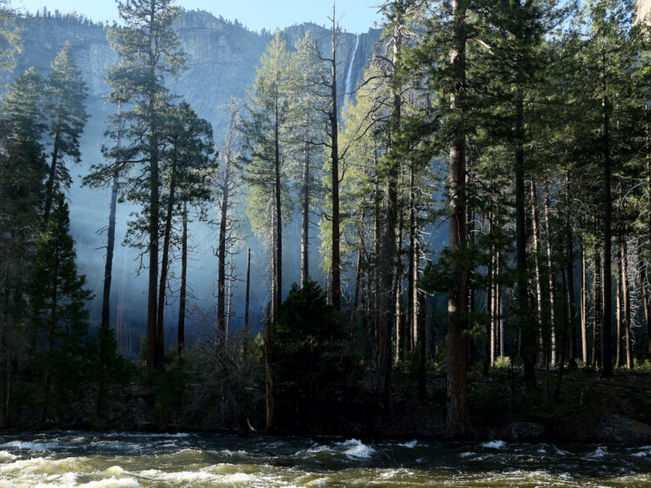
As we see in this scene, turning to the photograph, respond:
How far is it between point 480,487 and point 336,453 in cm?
456

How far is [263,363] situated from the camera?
18.1 m

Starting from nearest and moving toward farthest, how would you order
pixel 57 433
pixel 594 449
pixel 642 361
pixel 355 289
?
pixel 594 449 < pixel 57 433 < pixel 355 289 < pixel 642 361

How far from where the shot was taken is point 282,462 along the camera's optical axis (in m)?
10.4

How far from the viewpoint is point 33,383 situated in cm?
1942

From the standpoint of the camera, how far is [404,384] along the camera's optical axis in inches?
734

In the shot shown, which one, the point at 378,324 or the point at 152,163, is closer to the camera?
the point at 378,324

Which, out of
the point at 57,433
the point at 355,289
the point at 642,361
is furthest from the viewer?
the point at 642,361

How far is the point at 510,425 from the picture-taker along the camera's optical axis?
15.5 meters

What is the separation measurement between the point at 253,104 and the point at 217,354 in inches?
644

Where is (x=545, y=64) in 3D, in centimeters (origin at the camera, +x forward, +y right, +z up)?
(1422, 597, 490)

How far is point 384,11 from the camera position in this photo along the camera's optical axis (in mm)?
14669

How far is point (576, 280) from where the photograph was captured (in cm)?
5805

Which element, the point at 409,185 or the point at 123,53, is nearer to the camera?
the point at 409,185

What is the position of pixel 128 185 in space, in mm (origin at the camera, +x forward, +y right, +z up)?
(23482, -9369, 2785)

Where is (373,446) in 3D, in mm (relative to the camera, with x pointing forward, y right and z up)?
(13108, 1207, -5203)

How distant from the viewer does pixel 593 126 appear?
19.4 meters

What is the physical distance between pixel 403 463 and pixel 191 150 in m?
17.5

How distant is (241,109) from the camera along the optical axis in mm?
73196

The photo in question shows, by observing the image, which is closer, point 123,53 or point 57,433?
point 57,433

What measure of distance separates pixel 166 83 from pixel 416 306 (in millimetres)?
70742

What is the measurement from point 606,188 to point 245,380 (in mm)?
14474

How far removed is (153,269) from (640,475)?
58.9 feet
